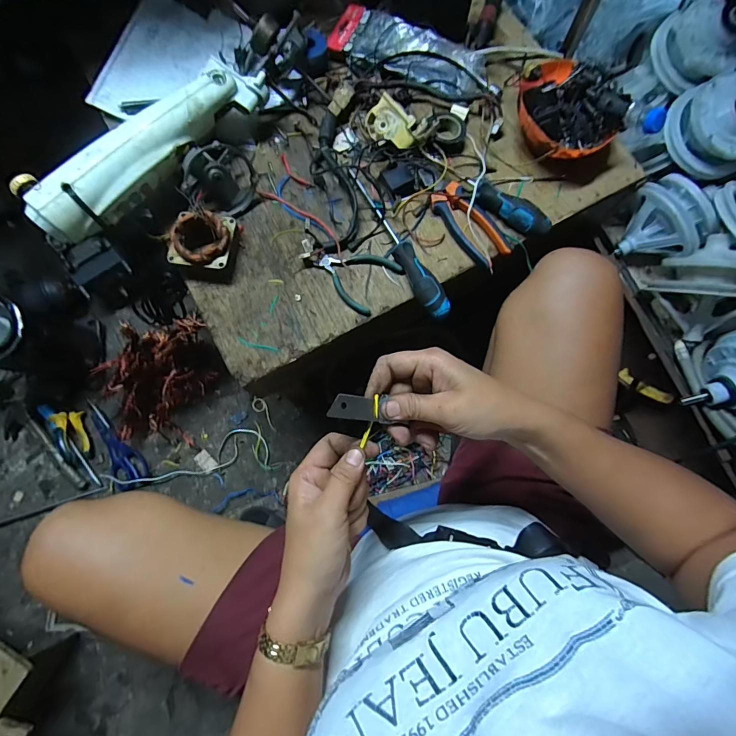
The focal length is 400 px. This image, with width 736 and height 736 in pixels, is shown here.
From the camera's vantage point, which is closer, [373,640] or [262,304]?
[373,640]

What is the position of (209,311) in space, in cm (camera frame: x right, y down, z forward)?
(-20.9, -7.4, 52.6)

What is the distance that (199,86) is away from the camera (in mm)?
495

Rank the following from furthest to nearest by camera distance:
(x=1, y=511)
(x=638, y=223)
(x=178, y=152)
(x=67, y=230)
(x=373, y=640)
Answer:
(x=1, y=511) > (x=638, y=223) > (x=178, y=152) > (x=67, y=230) > (x=373, y=640)

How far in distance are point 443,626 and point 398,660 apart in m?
0.033

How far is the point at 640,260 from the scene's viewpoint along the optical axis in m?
0.727

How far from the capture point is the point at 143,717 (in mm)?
690

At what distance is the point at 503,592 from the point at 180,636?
0.349 meters

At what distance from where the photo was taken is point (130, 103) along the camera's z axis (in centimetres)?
54.3

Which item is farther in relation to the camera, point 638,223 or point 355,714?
point 638,223

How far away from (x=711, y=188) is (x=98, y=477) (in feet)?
3.890

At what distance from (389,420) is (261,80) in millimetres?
496

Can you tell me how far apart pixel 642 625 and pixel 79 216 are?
61.7cm

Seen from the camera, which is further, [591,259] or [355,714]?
[591,259]

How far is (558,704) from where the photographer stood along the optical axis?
0.630 feet

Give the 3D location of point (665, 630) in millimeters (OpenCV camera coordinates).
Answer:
(151, 133, 202)

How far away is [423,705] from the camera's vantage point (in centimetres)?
21.3

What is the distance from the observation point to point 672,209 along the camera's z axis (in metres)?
0.614

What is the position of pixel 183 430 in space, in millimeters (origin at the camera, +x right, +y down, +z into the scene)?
(-373, 127, 807)

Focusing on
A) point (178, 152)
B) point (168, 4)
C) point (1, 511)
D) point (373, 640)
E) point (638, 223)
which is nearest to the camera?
point (373, 640)

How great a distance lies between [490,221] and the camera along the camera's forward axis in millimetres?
544

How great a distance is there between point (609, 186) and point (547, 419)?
17.62 inches

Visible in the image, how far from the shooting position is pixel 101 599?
401mm
